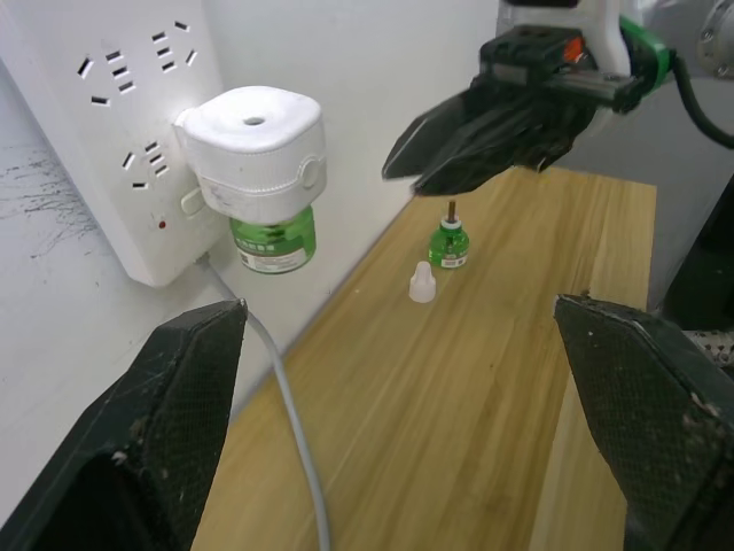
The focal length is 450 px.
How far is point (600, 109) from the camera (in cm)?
19.8
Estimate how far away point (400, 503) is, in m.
0.326
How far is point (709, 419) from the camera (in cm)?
6.0
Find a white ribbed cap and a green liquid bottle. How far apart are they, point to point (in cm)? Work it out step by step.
White ribbed cap: at (421, 292), depth ≈ 46.8 cm
Green liquid bottle: at (279, 247), depth ≈ 22.4 cm
Difference across the image ≈ 10.5 cm
Depth difference = 46.8 - 22.4 = 24.4 cm
Distance = sqrt(difference across the image^2 + depth difference^2) = sqrt(10.5^2 + 24.4^2) = 26.6 cm
